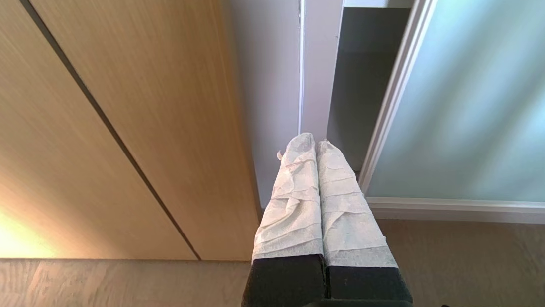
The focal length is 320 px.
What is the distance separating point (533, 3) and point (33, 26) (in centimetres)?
54.5

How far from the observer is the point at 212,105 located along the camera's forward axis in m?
0.35

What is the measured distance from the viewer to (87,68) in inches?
12.15

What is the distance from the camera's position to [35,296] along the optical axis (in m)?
0.74

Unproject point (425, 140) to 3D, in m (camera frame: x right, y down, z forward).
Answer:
(0.297, -0.024, 0.620)

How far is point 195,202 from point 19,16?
320 millimetres

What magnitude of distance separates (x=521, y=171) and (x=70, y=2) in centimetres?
85.9

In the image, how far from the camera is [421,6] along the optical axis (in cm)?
40.3

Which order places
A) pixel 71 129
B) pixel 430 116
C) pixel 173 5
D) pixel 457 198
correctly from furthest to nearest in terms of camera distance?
pixel 457 198, pixel 430 116, pixel 71 129, pixel 173 5

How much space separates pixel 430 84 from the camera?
0.50 metres

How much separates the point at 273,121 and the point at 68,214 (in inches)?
14.59

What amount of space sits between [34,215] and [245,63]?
435 millimetres

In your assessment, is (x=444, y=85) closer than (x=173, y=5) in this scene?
No

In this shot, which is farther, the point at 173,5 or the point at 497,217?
the point at 497,217

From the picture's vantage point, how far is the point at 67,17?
26.9 cm

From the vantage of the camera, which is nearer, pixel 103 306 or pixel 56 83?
pixel 56 83

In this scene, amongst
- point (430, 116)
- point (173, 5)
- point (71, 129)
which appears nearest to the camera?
point (173, 5)

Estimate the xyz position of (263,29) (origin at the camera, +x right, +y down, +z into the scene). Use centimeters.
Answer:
(-1.1, -15.2, 40.3)

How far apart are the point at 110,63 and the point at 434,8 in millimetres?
377

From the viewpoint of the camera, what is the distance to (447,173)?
28.22 inches

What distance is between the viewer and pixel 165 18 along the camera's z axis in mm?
270

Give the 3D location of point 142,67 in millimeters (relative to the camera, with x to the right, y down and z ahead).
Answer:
(-122, -81, 309)

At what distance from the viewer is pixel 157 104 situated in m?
0.35
